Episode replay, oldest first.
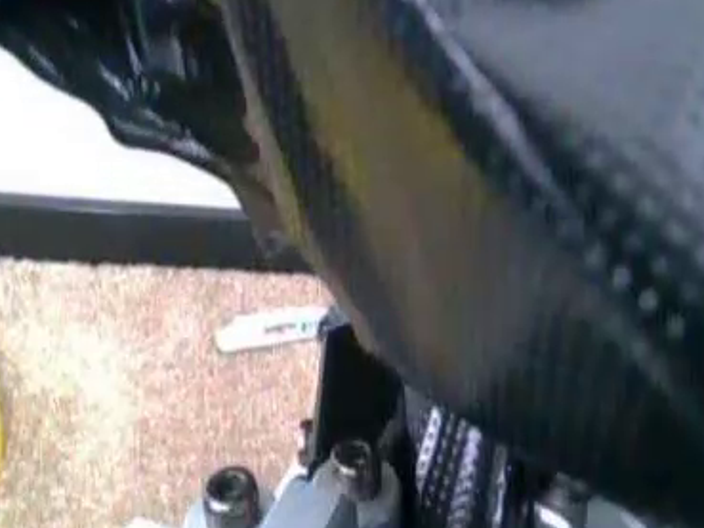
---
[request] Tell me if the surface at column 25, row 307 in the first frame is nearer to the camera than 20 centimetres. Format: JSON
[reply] {"estimate": false}
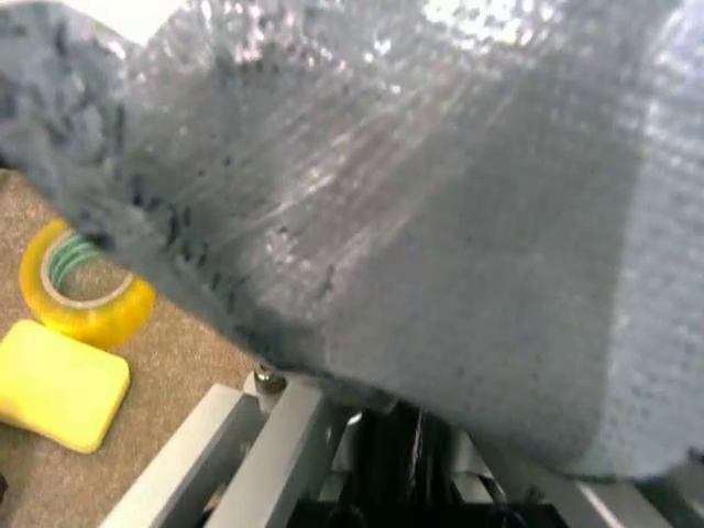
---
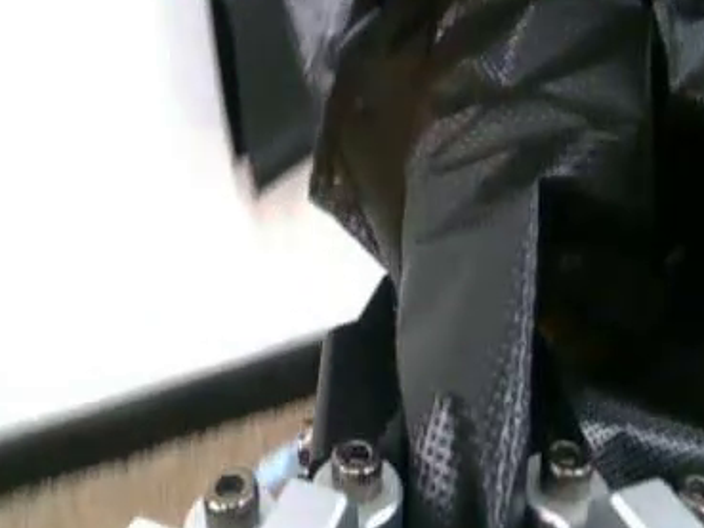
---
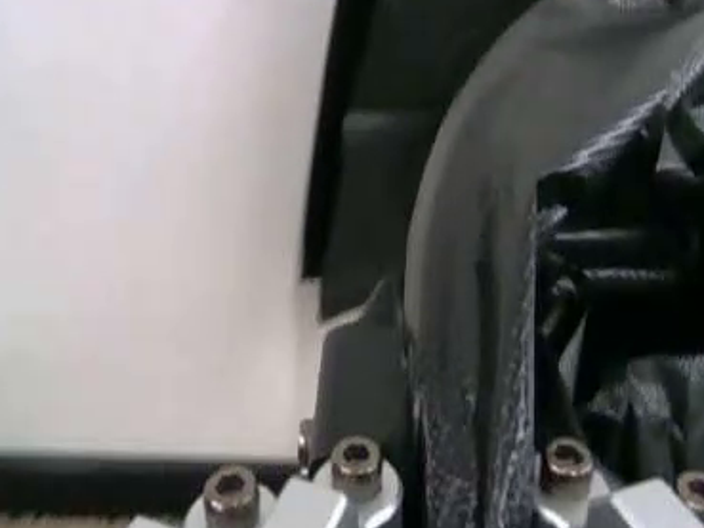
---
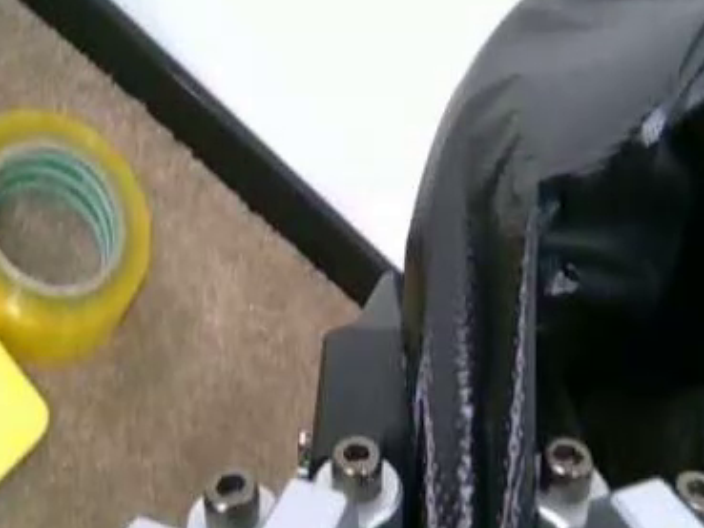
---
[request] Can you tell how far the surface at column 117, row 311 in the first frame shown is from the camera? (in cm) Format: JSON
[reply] {"estimate_cm": 50.2}
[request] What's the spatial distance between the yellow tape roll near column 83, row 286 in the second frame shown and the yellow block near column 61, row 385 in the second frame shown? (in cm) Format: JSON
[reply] {"estimate_cm": 10.1}
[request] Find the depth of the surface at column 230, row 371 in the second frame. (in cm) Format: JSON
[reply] {"estimate_cm": 41.8}
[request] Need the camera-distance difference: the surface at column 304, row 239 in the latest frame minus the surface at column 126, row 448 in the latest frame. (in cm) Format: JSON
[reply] {"estimate_cm": 12.9}
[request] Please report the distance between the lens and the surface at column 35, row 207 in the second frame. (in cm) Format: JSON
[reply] {"estimate_cm": 43.4}
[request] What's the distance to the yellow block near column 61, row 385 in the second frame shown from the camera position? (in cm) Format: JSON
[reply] {"estimate_cm": 33.5}
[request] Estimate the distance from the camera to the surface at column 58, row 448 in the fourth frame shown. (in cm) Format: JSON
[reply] {"estimate_cm": 49.0}
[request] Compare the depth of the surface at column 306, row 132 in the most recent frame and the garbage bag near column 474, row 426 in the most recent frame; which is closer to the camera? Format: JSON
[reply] {"estimate": "garbage bag near column 474, row 426 in the most recent frame"}
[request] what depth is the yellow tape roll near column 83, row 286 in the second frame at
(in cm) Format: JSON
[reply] {"estimate_cm": 40.4}
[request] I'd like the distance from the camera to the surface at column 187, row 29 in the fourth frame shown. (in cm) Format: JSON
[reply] {"estimate_cm": 39.3}
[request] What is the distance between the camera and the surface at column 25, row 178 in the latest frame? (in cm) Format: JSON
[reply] {"estimate_cm": 42.0}
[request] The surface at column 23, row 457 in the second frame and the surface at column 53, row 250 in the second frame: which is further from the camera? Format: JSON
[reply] {"estimate": "surface at column 53, row 250 in the second frame"}
